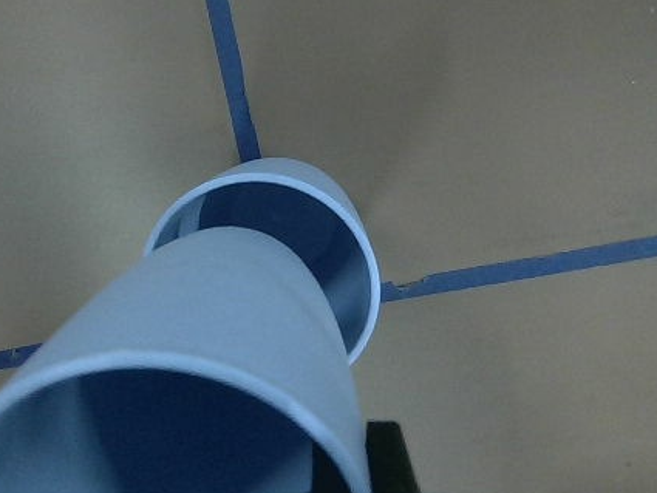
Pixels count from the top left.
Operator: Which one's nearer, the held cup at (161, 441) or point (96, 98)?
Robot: Of the two, the held cup at (161, 441) and point (96, 98), the one nearest the camera is the held cup at (161, 441).
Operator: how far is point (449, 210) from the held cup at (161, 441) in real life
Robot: The distance separating the held cup at (161, 441) and point (449, 210) is roughly 18.1cm.
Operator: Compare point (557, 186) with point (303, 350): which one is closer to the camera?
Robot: Looking at point (557, 186) and point (303, 350), what sits nearer the lens is point (303, 350).
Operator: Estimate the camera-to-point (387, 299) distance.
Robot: From where the picture was taken, point (387, 299) is about 34.2cm away.
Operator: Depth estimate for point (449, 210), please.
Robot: Point (449, 210) is at a depth of 32.9cm.
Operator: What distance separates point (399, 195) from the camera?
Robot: From the viewpoint of this photo, point (399, 195) is 32.8cm away.
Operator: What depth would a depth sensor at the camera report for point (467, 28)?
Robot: Looking through the camera, point (467, 28) is about 30.6cm away.
